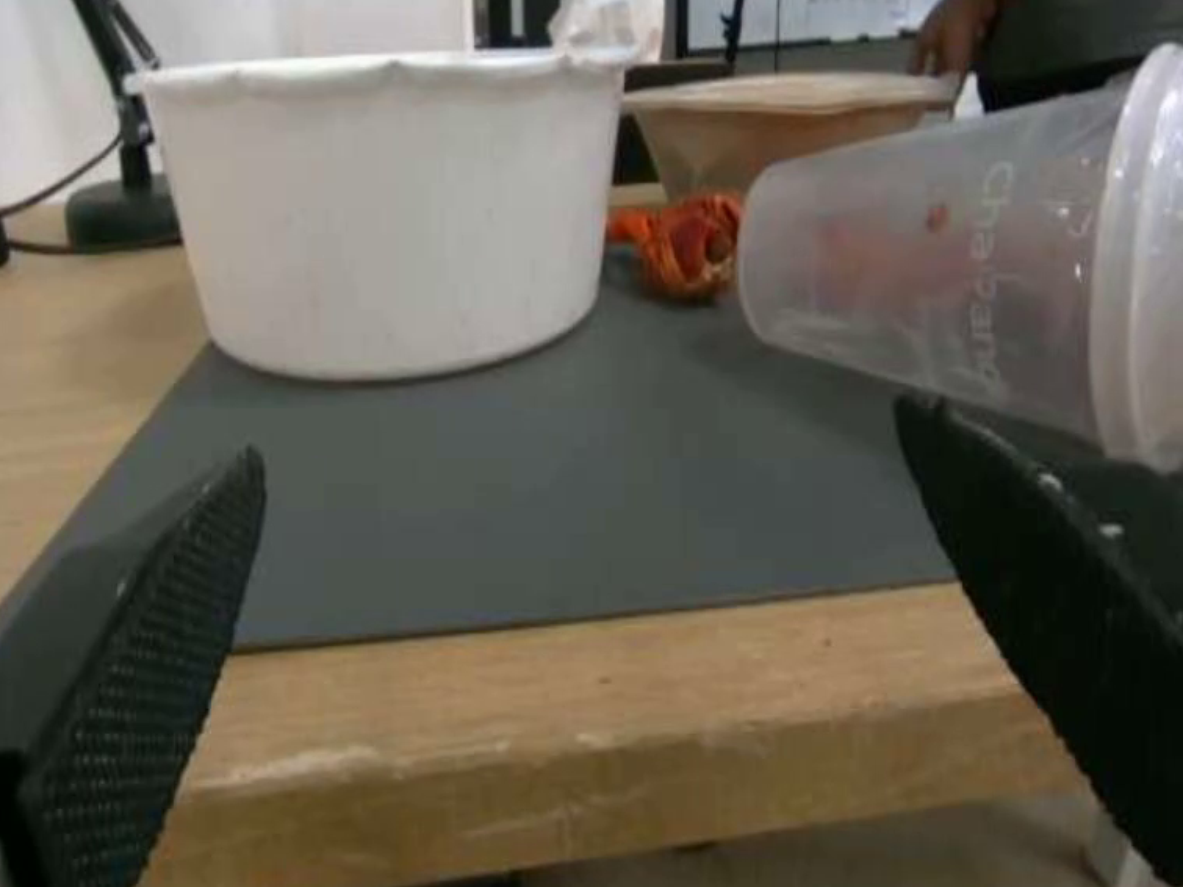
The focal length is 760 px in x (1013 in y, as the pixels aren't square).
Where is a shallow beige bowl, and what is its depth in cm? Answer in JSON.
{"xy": [712, 133], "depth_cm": 45.0}
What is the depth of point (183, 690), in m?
0.094
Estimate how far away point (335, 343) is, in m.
0.292
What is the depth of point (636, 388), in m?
0.287
